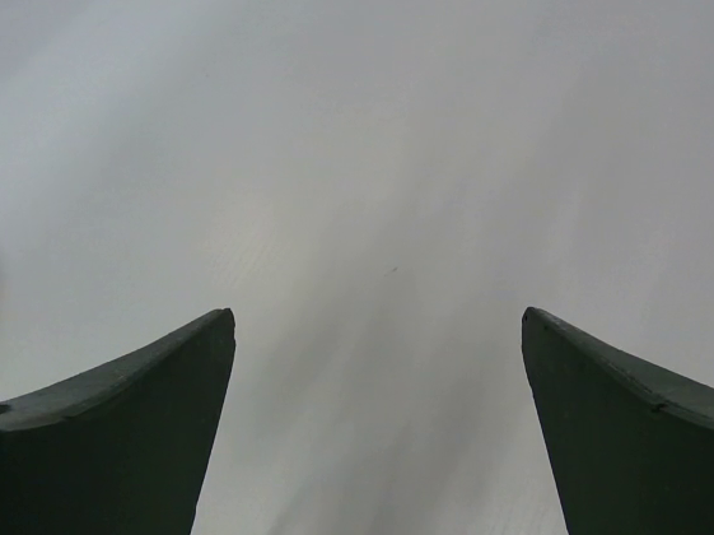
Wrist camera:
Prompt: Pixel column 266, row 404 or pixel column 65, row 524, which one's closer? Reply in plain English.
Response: It's pixel column 65, row 524.

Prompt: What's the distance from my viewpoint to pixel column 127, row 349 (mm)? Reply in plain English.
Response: 340 mm, roughly.

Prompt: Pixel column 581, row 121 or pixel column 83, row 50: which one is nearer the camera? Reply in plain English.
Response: Pixel column 581, row 121 is in front.

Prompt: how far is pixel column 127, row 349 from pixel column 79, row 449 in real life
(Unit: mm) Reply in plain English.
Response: They're about 288 mm apart.

